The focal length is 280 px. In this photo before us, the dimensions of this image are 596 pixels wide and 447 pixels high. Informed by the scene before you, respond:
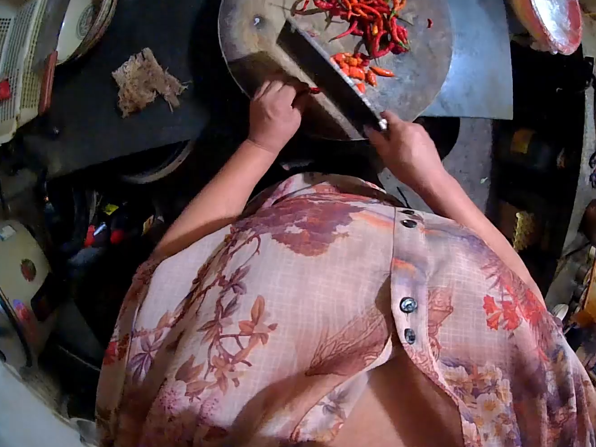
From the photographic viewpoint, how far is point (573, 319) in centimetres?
98.4

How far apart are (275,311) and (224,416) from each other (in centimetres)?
7.5

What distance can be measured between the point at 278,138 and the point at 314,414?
32.2 cm

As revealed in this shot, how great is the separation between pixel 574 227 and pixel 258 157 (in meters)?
1.41

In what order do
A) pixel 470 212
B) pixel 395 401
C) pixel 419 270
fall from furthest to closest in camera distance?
pixel 470 212 → pixel 419 270 → pixel 395 401

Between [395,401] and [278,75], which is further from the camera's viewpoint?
[278,75]

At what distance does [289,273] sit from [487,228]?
271 millimetres

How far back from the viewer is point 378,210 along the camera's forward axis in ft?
0.77

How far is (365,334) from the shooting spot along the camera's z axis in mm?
156

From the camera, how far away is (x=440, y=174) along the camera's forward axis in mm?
308

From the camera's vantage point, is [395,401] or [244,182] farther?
[244,182]

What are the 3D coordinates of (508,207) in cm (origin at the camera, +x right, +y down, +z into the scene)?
(122.5, -8.7, 127.3)

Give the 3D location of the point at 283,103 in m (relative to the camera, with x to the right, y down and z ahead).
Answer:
(-0.023, -0.157, 0.339)

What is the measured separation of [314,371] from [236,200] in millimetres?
264

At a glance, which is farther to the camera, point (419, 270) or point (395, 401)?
point (419, 270)

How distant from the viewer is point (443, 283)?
0.560 ft

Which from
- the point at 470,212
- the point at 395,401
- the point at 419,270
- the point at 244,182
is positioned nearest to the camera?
the point at 395,401

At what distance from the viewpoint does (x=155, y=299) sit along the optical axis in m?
0.18

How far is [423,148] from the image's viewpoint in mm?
303

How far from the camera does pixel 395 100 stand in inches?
16.30

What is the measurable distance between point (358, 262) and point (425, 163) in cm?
19.1

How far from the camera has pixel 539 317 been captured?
6.20 inches

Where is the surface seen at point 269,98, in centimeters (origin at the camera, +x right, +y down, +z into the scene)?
(-4.2, -16.5, 33.8)
